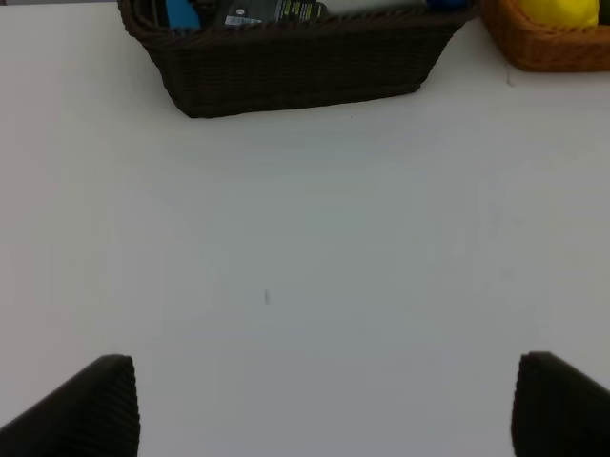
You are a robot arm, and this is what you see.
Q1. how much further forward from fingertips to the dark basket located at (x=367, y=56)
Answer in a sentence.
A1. Along the tool axis, the dark basket located at (x=367, y=56) sits beyond the tool tip by 0.426 m.

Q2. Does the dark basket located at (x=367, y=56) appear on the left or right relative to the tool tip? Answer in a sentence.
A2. The dark basket located at (x=367, y=56) is positioned to the gripper's right.

